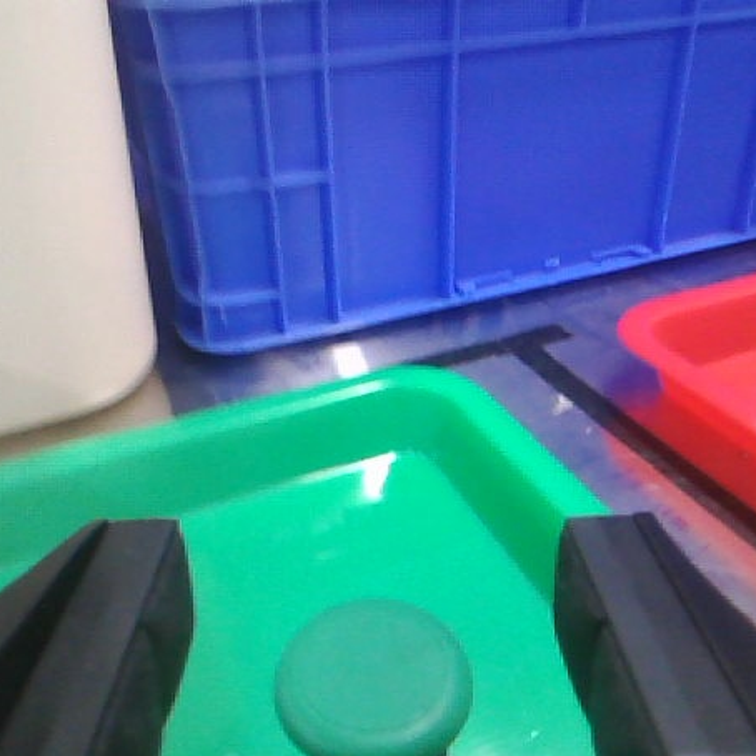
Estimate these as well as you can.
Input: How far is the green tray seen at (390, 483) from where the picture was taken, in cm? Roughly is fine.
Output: 32
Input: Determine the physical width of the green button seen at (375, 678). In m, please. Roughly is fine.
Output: 0.04
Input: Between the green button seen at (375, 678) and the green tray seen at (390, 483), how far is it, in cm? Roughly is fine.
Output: 17
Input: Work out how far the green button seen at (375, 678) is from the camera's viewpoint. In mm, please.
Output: 158
